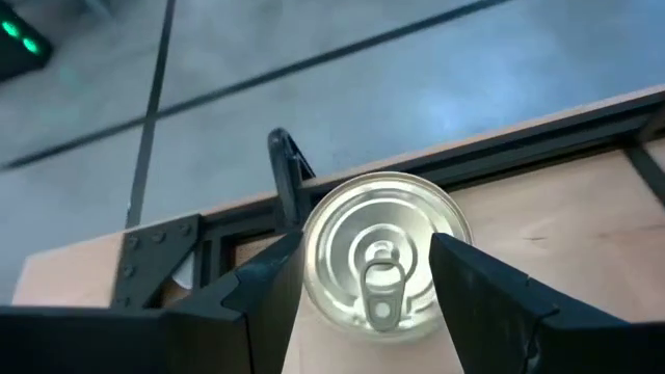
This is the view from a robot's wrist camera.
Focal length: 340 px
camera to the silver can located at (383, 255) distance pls 6.3 inches
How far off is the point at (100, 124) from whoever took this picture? 72.7 inches
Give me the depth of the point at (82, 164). 67.4 inches
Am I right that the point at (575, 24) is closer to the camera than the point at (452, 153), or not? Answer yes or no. no
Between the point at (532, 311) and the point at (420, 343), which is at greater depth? the point at (420, 343)
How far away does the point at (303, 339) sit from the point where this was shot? 7.7 inches
